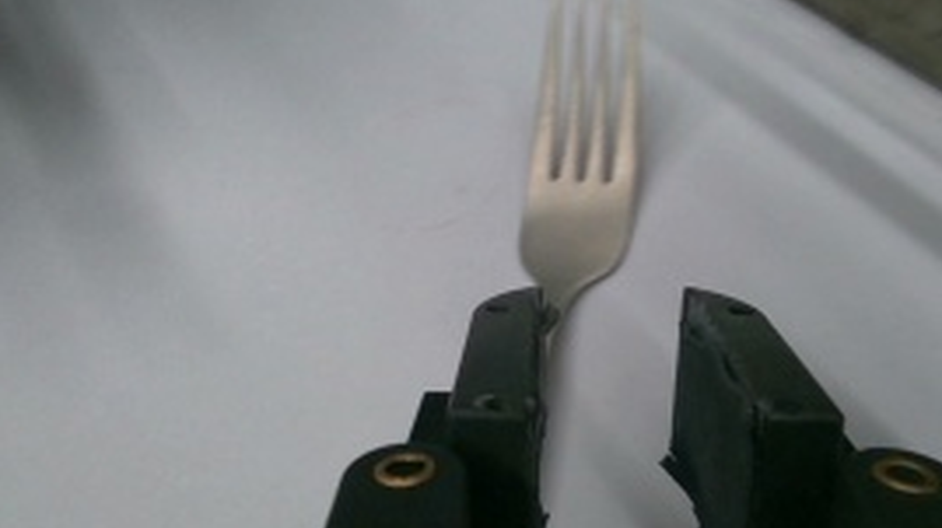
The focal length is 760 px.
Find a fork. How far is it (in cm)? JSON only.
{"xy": [583, 138], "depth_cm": 17.5}
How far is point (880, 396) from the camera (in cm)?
13.3
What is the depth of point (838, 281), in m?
0.145
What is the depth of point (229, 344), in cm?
16.7
